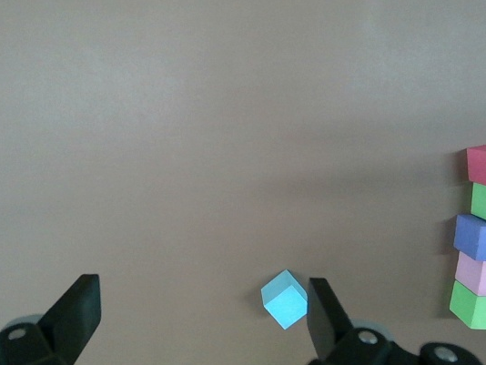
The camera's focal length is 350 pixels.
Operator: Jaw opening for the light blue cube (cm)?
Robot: A gripper closing on the light blue cube needs an opening of about 6.9 centimeters.
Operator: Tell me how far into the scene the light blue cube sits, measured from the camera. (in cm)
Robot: The distance from the camera to the light blue cube comes out to 59.8 centimeters.
